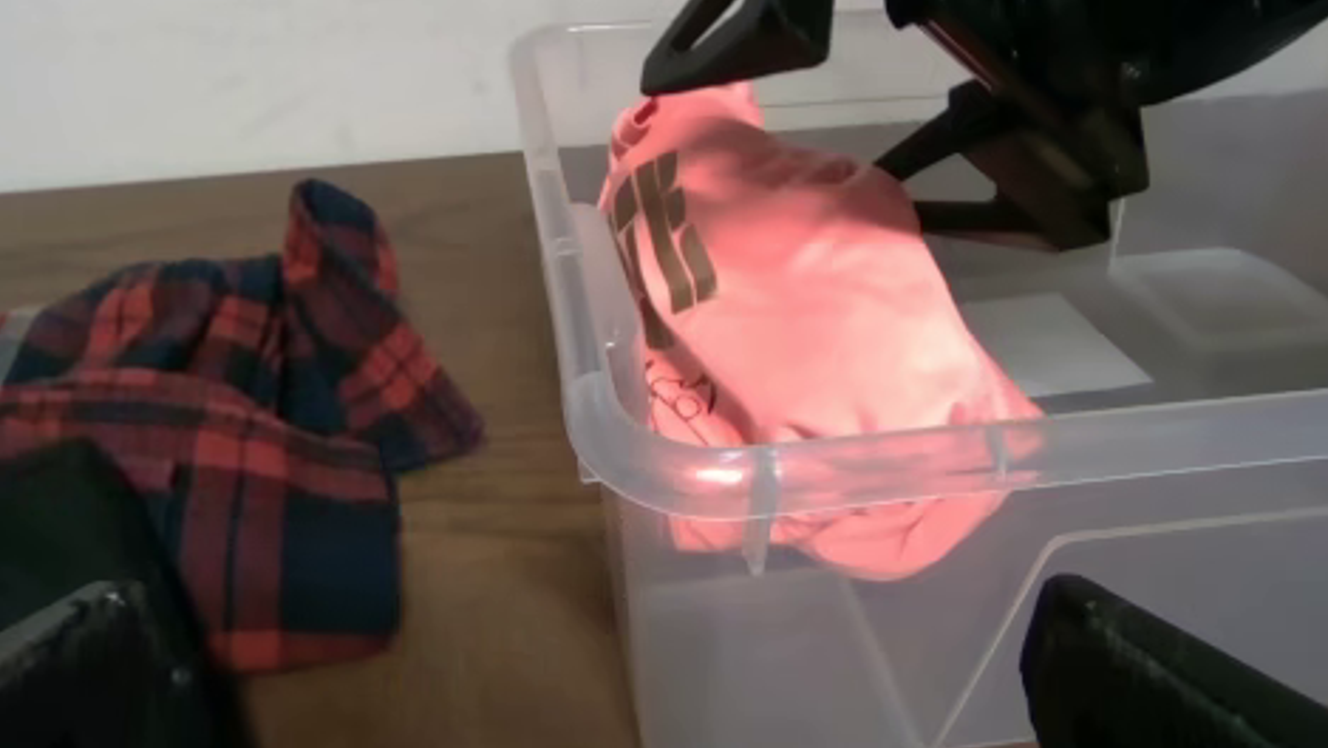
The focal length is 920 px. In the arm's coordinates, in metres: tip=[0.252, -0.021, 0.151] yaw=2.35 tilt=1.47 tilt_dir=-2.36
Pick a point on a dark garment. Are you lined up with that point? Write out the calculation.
Dark garment: pixel (24, 528)
Where the gripper would land if lowered straight down: below the image
Offset right in the image ≈ -0.151 m
Offset up in the image ≈ 0.118 m
Image right, in the arm's axes = (cos(yaw), sin(yaw)) = (cos(2.35), sin(2.35)) = (-0.703, 0.711)
Image up, in the arm's axes = (-sin(yaw), cos(yaw)) = (-0.711, -0.703)
Move = offset right × image right + offset up × image up = -0.151 × (-0.703, 0.711) + 0.118 × (-0.711, -0.703) = (0.022, -0.190) m
New position = tip + move = (0.252, -0.021) + (0.022, -0.190) = (0.274, -0.211) m
Length of the move = √(0.022² + (-0.190)²) = 0.191 m
Lined up (within 0.02 m)? 0.191 ≥ 0.02, so no
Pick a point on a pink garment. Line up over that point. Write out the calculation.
Pink garment: pixel (808, 341)
Where the gripper would land if lowered straight down: below the image
Offset right in the image ≈ 0.064 m
Offset up in the image ≈ 0.140 m
Image right, in the arm's axes = (cos(yaw), sin(yaw)) = (cos(2.35), sin(2.35)) = (-0.703, 0.711)
Image up, in the arm's axes = (-sin(yaw), cos(yaw)) = (-0.711, -0.703)
Move = offset right × image right + offset up × image up = 0.064 × (-0.703, 0.711) + 0.140 × (-0.711, -0.703) = (-0.145, -0.053) m
New position = tip + move = (0.252, -0.021) + (-0.145, -0.053) = (0.107, -0.074) m
Length of the move = √((-0.145)² + (-0.053)²) = 0.154 m
Lined up before moving (within 0.02 m)? 0.154 ≥ 0.02, so no
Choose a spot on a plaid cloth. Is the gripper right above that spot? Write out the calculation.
Plaid cloth: pixel (242, 372)
Where the gripper would land if lowered straight down: below the image
Offset right in the image ≈ -0.119 m
Offset up in the image ≈ 0.208 m
Image right, in the arm's axes = (cos(yaw), sin(yaw)) = (cos(2.35), sin(2.35)) = (-0.703, 0.711)
Image up, in the arm's axes = (-sin(yaw), cos(yaw)) = (-0.711, -0.703)
Move = offset right × image right + offset up × image up = -0.119 × (-0.703, 0.711) + 0.208 × (-0.711, -0.703) = (-0.064, -0.231) m
New position = tip + move = (0.252, -0.021) + (-0.064, -0.231) = (0.188, -0.252) m
Length of the move = √((-0.064)² + (-0.231)²) = 0.240 m
Lined up (within 0.02 m)? 0.240 ≥ 0.02, so no
